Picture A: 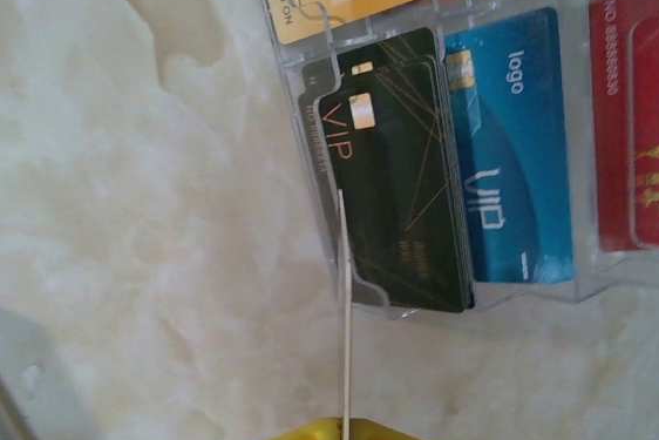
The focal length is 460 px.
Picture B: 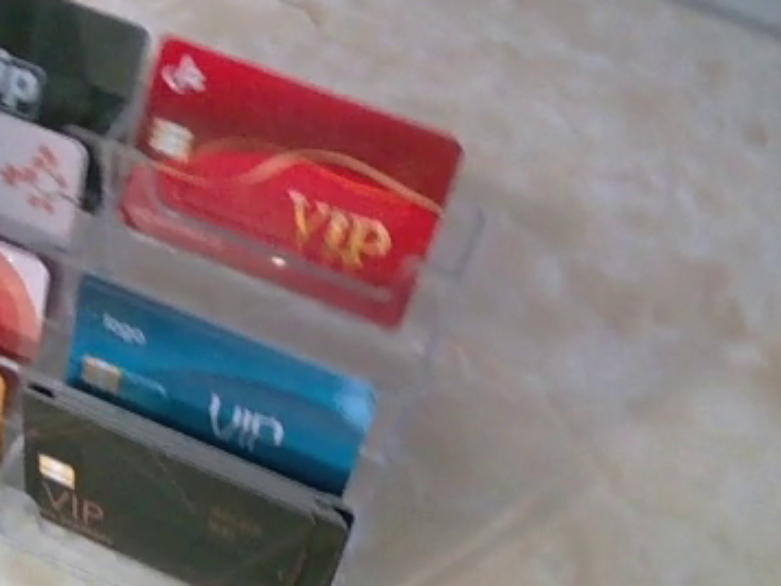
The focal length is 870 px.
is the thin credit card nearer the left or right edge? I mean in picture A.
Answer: Right
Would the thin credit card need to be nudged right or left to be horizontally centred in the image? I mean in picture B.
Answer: Right
